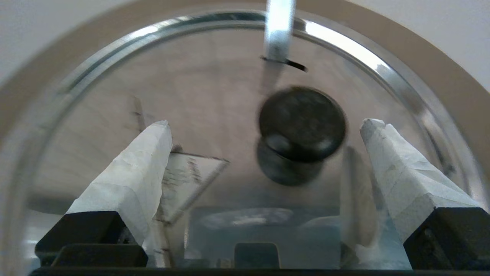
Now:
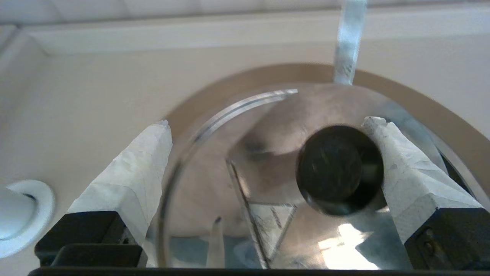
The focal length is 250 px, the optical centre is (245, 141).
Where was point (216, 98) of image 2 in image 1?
[125, 19]
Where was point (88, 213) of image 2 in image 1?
on the gripper
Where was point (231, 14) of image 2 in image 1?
out of view
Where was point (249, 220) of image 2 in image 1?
hidden
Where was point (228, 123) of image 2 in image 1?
[137, 49]
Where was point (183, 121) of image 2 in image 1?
[77, 47]
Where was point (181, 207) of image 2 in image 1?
[57, 154]
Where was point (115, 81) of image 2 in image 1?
out of view
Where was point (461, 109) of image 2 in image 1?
[432, 33]
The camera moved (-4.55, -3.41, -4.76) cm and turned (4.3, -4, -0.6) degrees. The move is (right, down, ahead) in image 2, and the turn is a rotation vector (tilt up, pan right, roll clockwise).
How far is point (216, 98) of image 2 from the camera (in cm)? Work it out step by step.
Match in image 1: (125, 19)
Lens distortion: small
Corrected for the turn = (125, 19) rotated by (-4.3, 4, 0.6) degrees = (150, 44)
Parallax in x = 150 - 216 = -66 px
Pixels from centre = 150 - 245 = -95 px
Depth = (focal length * move right - pixels from centre * move ahead) / parallax = (250 * (-4.55) - (-95) * (-4.76)) / (-66) = (-1137.5 - 452.2) / (-66) = -1589.7 / (-66) = 24.1 cm
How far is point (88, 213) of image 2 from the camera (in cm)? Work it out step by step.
Match in image 1: it moves with the camera, so can't triangulate
Estimated depth: about 6.9 cm
